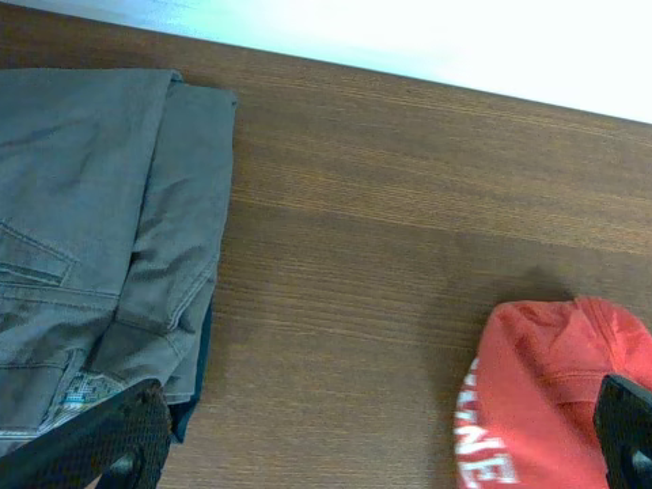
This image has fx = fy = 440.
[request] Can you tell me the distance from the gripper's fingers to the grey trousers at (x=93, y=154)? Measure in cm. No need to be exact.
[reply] 30
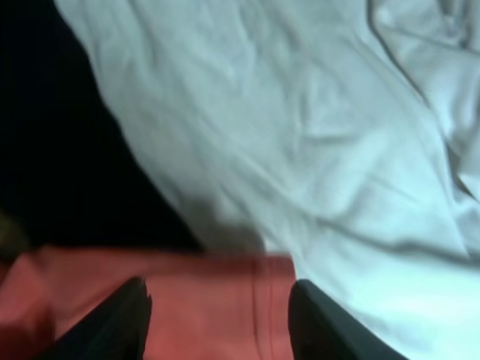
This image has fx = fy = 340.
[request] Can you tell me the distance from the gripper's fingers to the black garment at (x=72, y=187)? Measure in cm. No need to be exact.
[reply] 10
